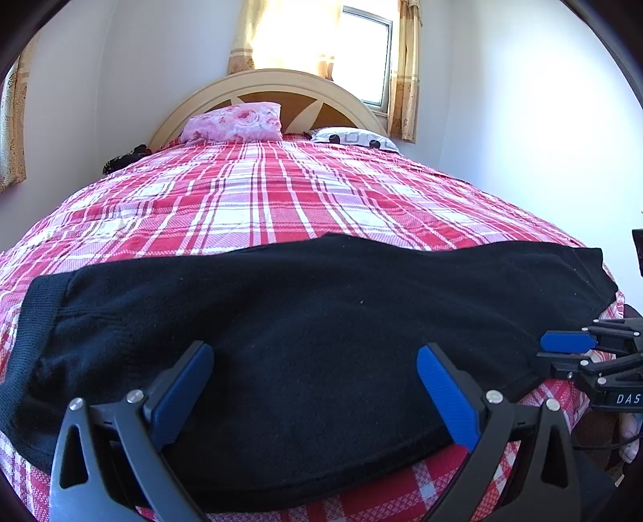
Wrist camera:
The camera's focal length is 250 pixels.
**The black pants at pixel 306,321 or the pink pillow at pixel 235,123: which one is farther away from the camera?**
The pink pillow

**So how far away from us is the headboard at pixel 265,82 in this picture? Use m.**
About 1.284 metres

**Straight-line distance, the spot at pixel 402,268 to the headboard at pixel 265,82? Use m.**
About 1.757 metres

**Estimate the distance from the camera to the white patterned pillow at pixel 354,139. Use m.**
About 1.339 metres

